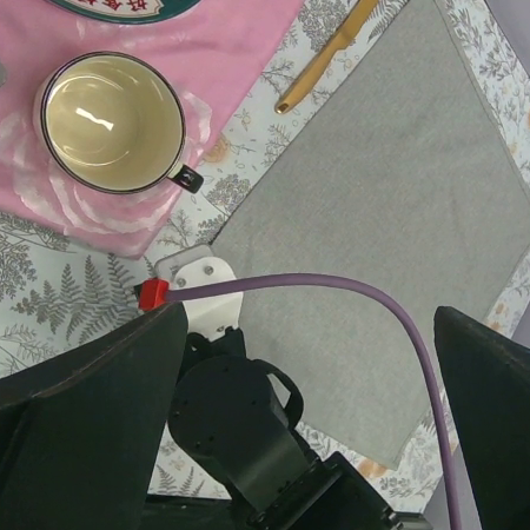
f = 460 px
If I'm looking through this camera, how far away is the pink placemat at (x=212, y=51)? Round it. Answer in a sentence.
That's 15in.

Give the lateral move that would center the gripper on the pink placemat at (x=212, y=51). Round it. Tell me briefly.
3in left, approximately.

By how much, and which way, is the cream cup at (x=107, y=113) off to the side of the gripper? Round it. Tell me briefly.
6in left, roughly.

Hey, is the knife at (x=343, y=37) within 40in of your fingertips right now?
Yes.

Moving forward 3.8in along where it's aimed, does the hand stay short of the cream cup at (x=107, y=113)?
Yes.

